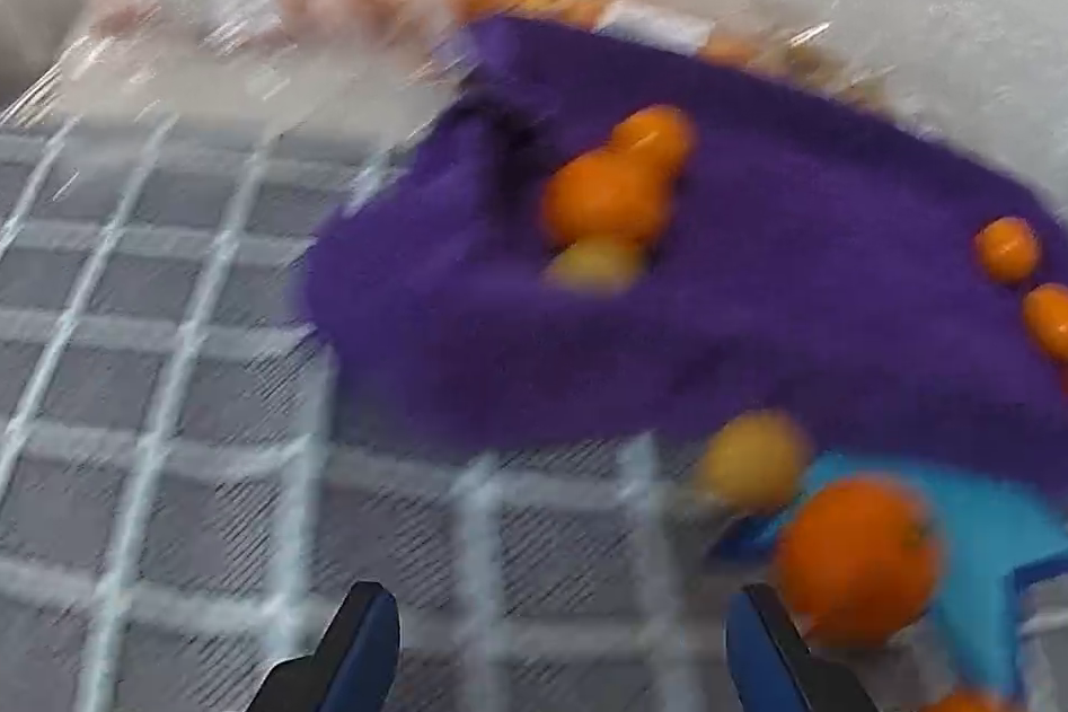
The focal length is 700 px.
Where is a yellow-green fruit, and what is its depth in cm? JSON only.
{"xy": [755, 464], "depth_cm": 16.7}
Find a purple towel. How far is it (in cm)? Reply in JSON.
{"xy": [817, 281], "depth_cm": 25.1}
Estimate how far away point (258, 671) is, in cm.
12.3
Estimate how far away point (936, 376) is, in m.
0.181
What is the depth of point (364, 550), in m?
0.147
